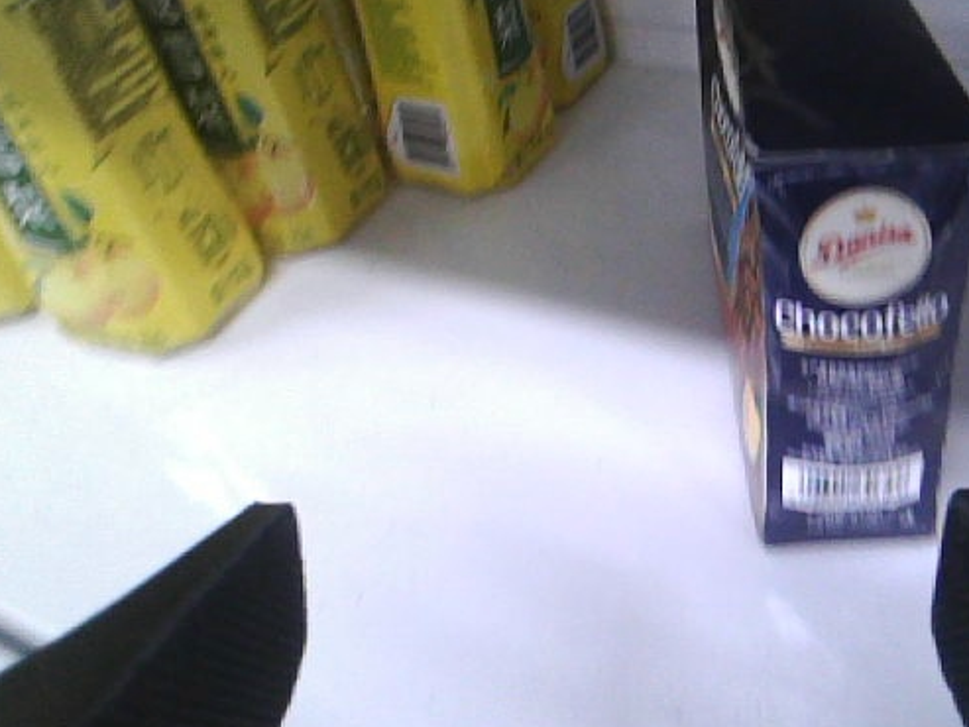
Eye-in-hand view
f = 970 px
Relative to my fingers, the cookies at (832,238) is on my right.
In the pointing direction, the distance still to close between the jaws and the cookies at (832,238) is 0.066 m.
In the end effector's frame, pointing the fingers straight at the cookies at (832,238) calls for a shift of 0.039 m to the right and 0.023 m up.
